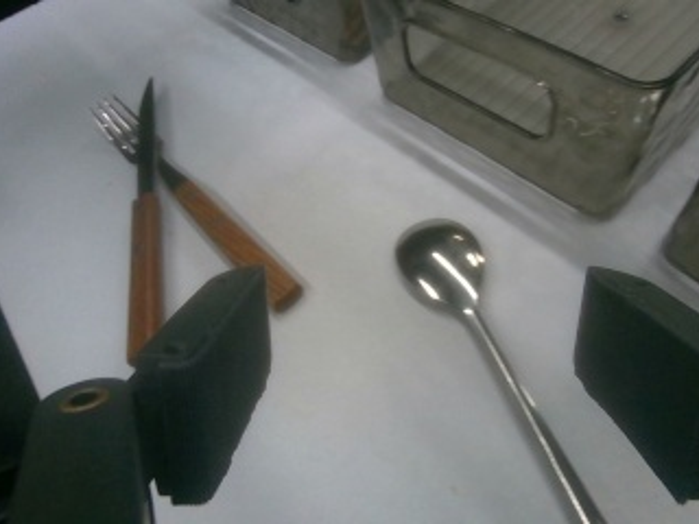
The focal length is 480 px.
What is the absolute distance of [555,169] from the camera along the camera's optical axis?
0.658 ft

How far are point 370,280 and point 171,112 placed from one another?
19.2cm

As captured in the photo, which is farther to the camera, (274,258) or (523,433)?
(274,258)

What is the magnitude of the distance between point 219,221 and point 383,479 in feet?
0.47

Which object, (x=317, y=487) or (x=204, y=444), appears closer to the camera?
(x=204, y=444)

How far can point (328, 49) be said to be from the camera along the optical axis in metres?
0.30

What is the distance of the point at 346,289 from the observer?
0.22m

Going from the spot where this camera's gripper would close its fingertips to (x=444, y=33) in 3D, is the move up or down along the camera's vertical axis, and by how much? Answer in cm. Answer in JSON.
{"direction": "up", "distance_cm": 10.3}

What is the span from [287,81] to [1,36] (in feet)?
0.94

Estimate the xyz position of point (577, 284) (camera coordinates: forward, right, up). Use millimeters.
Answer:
(195, 97, -10)

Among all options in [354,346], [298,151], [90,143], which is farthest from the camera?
[90,143]

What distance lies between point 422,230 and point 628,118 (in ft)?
0.32

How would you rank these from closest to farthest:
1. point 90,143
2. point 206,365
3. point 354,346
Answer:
point 206,365 < point 354,346 < point 90,143

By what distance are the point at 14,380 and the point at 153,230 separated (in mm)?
147

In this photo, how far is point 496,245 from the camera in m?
0.21

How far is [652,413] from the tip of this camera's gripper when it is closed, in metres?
0.05

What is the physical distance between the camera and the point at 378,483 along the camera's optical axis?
0.17 m

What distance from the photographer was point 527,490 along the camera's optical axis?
0.531ft

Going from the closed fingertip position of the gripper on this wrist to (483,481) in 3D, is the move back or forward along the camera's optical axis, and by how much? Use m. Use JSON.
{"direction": "forward", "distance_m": 0.055}

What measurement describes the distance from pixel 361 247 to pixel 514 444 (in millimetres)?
109

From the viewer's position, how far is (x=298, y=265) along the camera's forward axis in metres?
0.23

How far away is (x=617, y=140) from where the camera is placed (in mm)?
168

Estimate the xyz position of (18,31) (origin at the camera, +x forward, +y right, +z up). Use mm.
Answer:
(415, -278, 194)

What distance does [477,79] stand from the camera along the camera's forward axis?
0.27m

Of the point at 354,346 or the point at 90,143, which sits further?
the point at 90,143

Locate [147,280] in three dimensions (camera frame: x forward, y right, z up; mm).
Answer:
(234, -96, -9)

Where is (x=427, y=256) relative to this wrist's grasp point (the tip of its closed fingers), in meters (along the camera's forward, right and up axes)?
(0.106, 0.020, 0.009)
